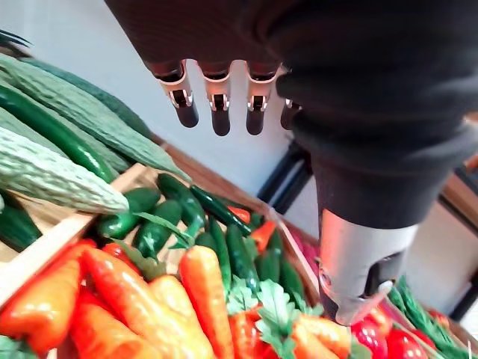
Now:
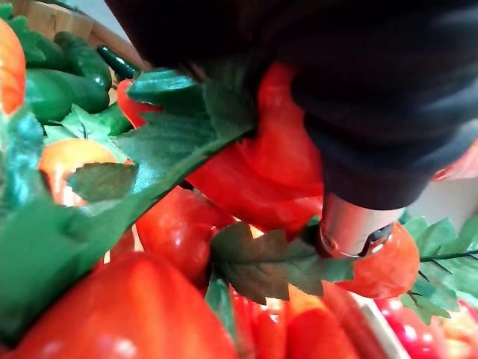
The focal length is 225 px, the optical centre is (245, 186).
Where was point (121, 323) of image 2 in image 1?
out of view
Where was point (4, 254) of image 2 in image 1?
out of view
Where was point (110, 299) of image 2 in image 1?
out of view
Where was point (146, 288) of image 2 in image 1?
out of view
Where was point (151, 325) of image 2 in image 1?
out of view
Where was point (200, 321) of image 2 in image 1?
out of view
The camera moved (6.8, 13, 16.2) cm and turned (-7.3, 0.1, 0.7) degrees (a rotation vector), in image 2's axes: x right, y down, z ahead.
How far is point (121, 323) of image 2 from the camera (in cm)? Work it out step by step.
Same point in image 1: out of view, so can't triangulate
Depth by eye: about 7.3 cm
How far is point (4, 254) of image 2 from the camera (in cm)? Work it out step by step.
Same point in image 1: out of view, so can't triangulate
Depth by eye: about 6.5 cm
